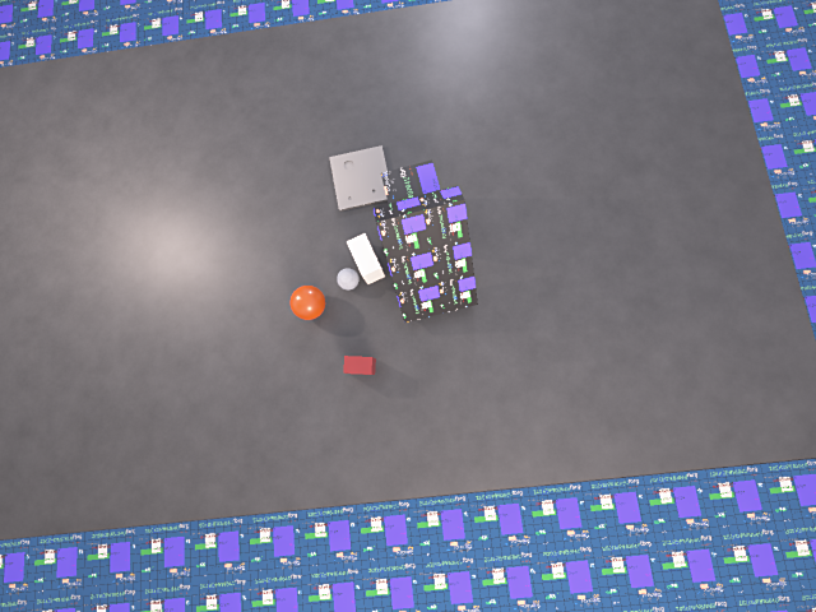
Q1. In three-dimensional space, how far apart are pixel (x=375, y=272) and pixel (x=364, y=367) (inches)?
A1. 7.1

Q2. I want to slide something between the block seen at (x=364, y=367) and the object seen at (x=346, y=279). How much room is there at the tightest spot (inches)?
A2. 5.2

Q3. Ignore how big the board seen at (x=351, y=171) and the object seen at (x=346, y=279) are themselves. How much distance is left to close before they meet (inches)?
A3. 5.2

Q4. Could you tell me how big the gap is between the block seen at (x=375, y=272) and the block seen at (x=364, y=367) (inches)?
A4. 5.8

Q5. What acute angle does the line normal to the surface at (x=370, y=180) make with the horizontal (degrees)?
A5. 90

